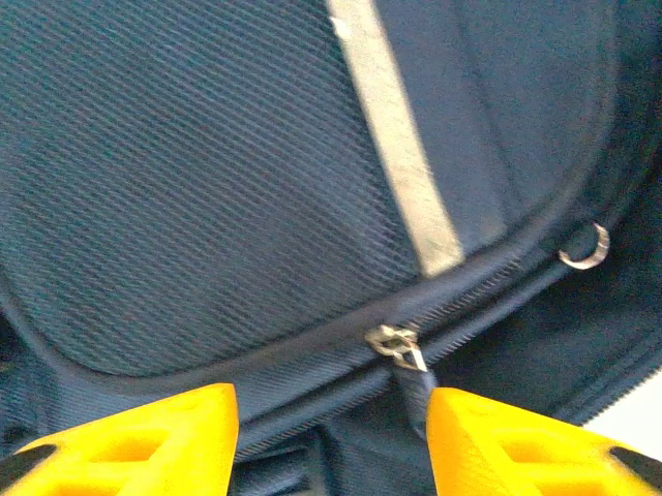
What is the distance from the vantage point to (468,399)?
0.271 ft

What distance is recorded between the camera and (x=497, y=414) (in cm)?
7.5

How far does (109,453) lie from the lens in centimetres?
6.9

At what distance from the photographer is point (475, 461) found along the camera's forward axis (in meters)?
0.065

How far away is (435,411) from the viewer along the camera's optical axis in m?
0.087

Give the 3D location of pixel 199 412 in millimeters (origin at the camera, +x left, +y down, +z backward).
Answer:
(25, 30, -76)

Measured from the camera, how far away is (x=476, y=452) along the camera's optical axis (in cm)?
6.5

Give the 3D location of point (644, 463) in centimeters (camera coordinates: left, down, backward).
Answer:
(-4.7, 3.2, -6.0)

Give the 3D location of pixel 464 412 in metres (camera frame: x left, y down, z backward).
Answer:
(-0.025, 0.030, -0.076)

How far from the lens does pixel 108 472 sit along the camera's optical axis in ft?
0.192

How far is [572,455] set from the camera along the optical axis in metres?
0.064

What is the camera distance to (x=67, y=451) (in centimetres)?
6.3
